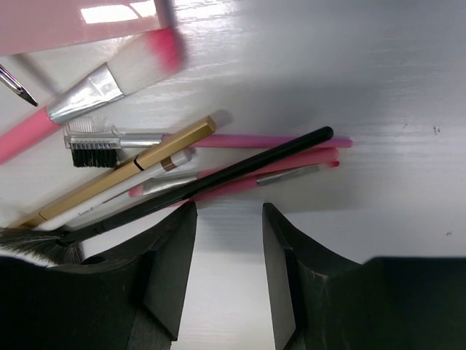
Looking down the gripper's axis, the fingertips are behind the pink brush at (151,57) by 2.8 centimeters.
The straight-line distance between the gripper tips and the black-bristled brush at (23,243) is 12.3 centimeters.
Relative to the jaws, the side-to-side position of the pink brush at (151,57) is 3.0 centimeters left.
